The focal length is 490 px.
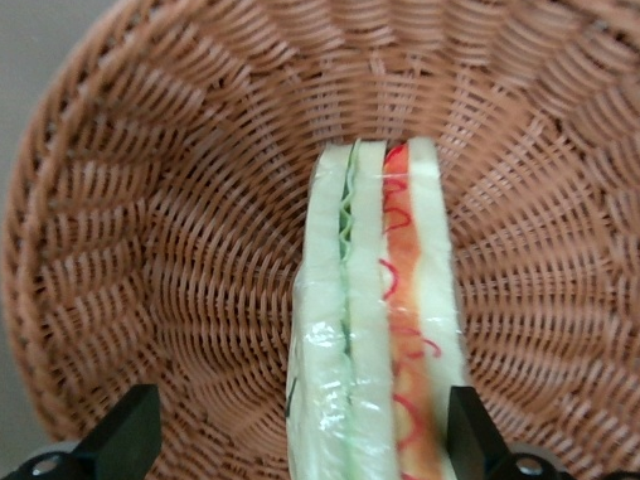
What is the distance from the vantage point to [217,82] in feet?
0.655

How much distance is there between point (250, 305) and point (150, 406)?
0.091 meters

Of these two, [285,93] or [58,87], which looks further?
[285,93]

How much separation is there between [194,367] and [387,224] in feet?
0.439

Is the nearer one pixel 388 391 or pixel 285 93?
pixel 388 391

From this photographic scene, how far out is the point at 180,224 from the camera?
227mm

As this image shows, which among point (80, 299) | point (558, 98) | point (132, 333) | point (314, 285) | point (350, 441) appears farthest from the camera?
point (132, 333)

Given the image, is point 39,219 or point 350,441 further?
point 39,219

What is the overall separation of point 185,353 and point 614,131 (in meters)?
0.213

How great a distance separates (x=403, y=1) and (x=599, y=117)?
0.087m

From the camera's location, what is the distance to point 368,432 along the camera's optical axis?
5.35 inches

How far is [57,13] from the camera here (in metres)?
0.219

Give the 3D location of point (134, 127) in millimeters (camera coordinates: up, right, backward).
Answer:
(44, -73, -195)

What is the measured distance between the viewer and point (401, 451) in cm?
13.5

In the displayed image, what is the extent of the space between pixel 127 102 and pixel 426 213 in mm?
118

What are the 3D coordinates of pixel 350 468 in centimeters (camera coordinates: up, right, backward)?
(-6.3, 0.9, -13.5)

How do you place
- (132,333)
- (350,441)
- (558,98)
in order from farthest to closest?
1. (132,333)
2. (558,98)
3. (350,441)

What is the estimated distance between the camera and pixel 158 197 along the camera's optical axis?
0.225 metres

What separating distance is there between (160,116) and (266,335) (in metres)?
0.109

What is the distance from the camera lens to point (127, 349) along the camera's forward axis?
0.233 meters

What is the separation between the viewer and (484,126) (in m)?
0.202

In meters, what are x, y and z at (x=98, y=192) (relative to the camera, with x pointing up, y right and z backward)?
(0.020, -0.090, -0.203)

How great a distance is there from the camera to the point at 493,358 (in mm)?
229
